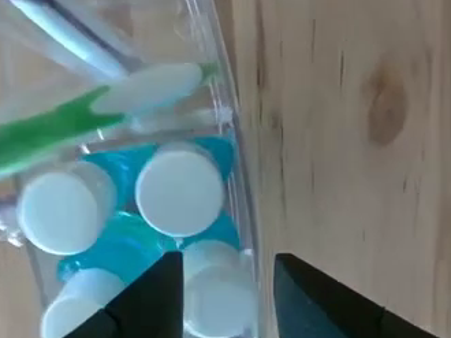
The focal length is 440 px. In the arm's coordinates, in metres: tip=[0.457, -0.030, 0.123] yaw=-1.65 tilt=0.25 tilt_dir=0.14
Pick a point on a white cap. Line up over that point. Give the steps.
White cap: pixel (179, 184)
Spot straight below the gripper: (227, 271)
Error right in the image ~ -0.012 m
Error up in the image ~ 0.024 m
Image right, in the arm's axes = (cos(yaw), sin(yaw)) = (cos(-1.65), sin(-1.65)) = (-0.079, -0.997)
Image up, in the arm's axes = (-sin(yaw), cos(yaw)) = (0.997, -0.079)
Move = error right * image right + error up * image up = -0.012 * (-0.079, -0.997) + 0.024 * (0.997, -0.079) = (0.025, 0.010) m
New position = tip + move = (0.457, -0.030) + (0.025, 0.010) = (0.482, -0.020) m
Distance to move = sqrt(0.025**2 + 0.010**2) = 0.027 m
Lined up already (within 0.02 m)? 0.027 >= 0.02, so no
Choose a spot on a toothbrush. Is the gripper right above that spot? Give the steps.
Toothbrush: pixel (43, 2)
Spot straight below the gripper: (227, 271)
Error right in the image ~ -0.078 m
Error up in the image ~ 0.098 m
Image right, in the arm's axes = (cos(yaw), sin(yaw)) = (cos(-1.65), sin(-1.65)) = (-0.079, -0.997)
Image up, in the arm's axes = (-sin(yaw), cos(yaw)) = (0.997, -0.079)
Move = error right * image right + error up * image up = -0.078 * (-0.079, -0.997) + 0.098 * (0.997, -0.079) = (0.104, 0.070) m
New position = tip + move = (0.457, -0.030) + (0.104, 0.070) = (0.561, 0.040) m
Distance to move = sqrt(0.104**2 + 0.070**2) = 0.125 m
Lined up (within 0.02 m)? 0.125 >= 0.02, so no
